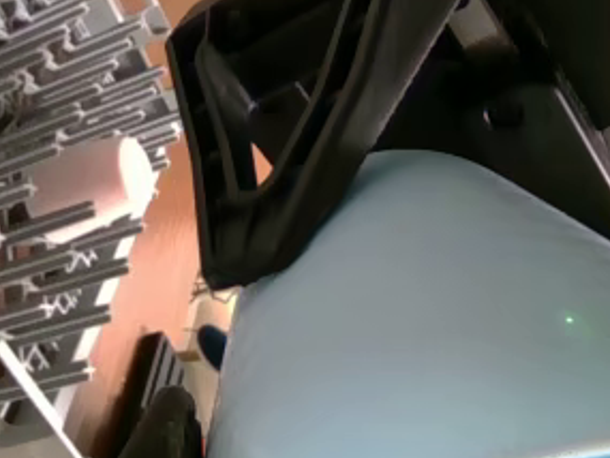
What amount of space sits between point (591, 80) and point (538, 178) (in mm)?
28

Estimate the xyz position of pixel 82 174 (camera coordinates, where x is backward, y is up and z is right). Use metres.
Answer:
(-0.509, 0.041, -0.169)

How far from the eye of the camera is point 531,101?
159mm

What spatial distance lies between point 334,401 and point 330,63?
0.226 ft

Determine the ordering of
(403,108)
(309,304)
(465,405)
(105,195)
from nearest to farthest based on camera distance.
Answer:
1. (465,405)
2. (309,304)
3. (403,108)
4. (105,195)

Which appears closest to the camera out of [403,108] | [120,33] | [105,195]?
[403,108]

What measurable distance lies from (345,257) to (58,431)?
32.5cm

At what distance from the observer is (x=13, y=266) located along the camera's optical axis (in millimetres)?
492

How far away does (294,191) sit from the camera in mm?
108

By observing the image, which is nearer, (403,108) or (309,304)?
(309,304)

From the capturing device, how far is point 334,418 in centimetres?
6.4

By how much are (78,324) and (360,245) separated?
0.414 m

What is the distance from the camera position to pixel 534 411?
0.185 ft

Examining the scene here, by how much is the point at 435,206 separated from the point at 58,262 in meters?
0.472

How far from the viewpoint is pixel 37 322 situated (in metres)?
0.446

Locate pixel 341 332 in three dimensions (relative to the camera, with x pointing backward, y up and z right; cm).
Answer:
(-7.6, -1.1, 0.4)

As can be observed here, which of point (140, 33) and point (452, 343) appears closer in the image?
point (452, 343)

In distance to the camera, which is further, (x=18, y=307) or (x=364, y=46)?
(x=18, y=307)

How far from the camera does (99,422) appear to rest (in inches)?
23.28

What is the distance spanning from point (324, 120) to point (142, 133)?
0.562 m

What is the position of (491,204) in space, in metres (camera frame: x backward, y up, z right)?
(-0.099, 0.004, 0.025)

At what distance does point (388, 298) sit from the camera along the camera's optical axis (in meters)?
0.078

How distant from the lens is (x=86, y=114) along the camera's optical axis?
58.8 centimetres
